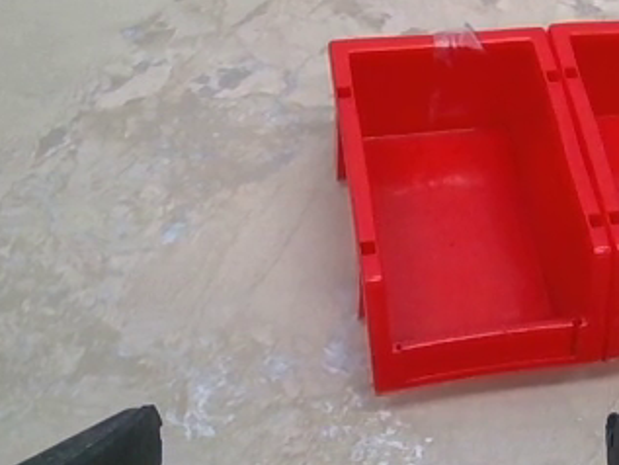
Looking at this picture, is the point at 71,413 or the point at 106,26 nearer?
the point at 71,413

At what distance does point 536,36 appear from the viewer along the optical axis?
1.348 feet

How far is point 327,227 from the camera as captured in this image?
17.74 inches

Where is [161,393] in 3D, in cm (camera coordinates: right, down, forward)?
(-7.7, 8.5, 40.8)

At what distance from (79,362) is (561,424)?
0.259 m

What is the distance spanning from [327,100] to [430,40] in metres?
0.100

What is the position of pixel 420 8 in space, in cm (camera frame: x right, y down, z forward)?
(7.7, -15.2, 52.9)

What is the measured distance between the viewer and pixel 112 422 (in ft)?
0.451

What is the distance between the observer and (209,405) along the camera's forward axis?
0.403 meters

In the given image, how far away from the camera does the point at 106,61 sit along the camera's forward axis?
51.5cm

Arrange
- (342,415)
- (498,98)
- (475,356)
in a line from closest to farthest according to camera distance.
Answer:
(475,356), (342,415), (498,98)

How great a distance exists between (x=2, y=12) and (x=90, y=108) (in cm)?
9.9

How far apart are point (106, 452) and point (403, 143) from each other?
370 mm

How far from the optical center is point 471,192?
45.4 centimetres

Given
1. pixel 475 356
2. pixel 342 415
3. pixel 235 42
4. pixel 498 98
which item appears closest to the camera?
pixel 475 356

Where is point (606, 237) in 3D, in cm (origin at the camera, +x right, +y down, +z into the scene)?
(14.2, 0.2, 35.1)

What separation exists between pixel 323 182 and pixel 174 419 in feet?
0.531

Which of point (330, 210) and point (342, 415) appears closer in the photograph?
point (342, 415)

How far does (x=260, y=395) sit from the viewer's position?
1.326 feet

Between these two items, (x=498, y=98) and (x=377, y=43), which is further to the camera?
(x=498, y=98)

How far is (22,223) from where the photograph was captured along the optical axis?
1.509 feet

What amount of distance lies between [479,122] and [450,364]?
16.8cm

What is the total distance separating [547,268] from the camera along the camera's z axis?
1.361ft
